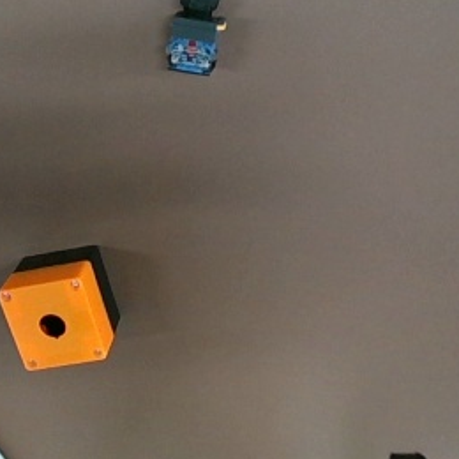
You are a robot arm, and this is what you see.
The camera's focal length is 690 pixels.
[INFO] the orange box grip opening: 0.088 m.
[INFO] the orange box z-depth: 0.549 m.
